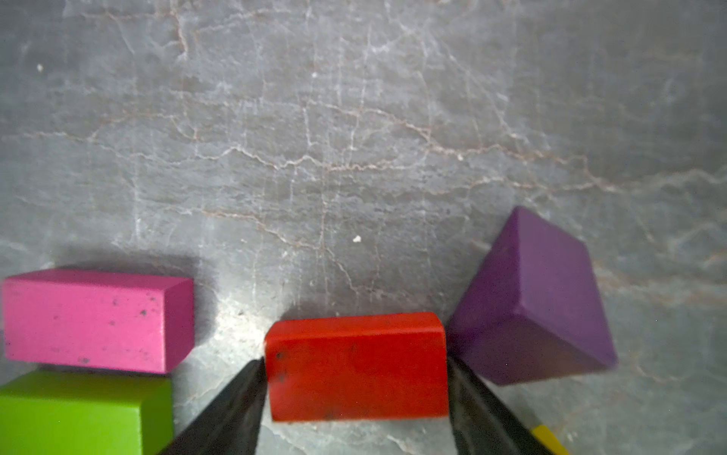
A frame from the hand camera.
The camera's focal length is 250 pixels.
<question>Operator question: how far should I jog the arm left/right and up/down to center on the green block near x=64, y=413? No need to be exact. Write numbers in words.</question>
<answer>Eleven centimetres to the left; one centimetre down</answer>
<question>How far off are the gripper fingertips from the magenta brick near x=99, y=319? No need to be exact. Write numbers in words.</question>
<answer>Nine centimetres</answer>
